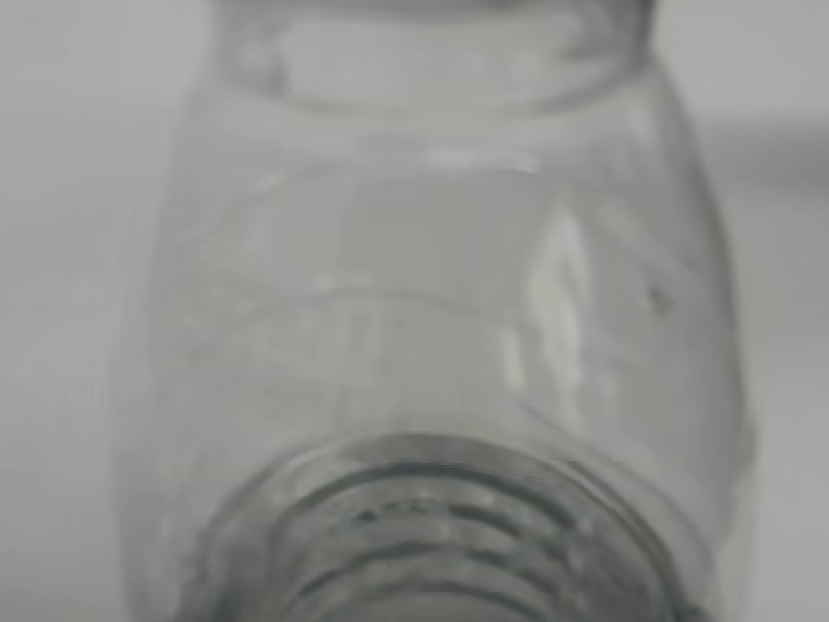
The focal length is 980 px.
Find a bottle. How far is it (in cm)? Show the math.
Position in the image: (434, 440)
Endpoints: (119, 429), (749, 429)
Size in pixels = 749 - 119 = 630 px
Physical size ~ 15.7 cm
Distance from the camera = focal length * physical size / size in pixels = 980 * 15.7 / 630 = 24.4 cm
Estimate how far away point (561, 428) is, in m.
0.245
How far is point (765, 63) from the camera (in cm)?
39.0
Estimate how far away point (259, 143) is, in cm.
35.6
